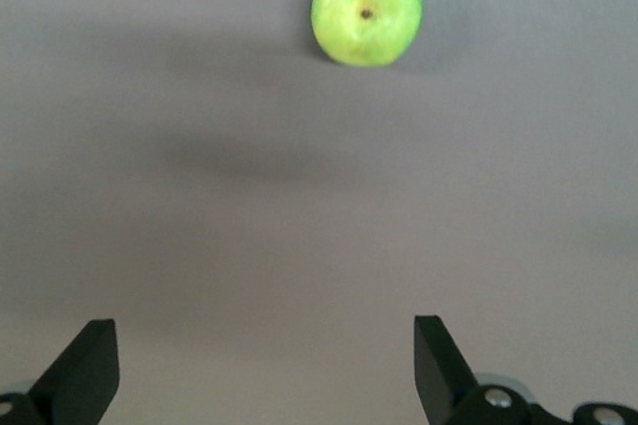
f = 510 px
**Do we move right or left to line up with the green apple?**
Right

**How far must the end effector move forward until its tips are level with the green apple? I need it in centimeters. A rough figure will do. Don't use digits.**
Eighteen centimetres

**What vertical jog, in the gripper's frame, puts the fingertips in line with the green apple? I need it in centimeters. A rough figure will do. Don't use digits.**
Thirteen centimetres up

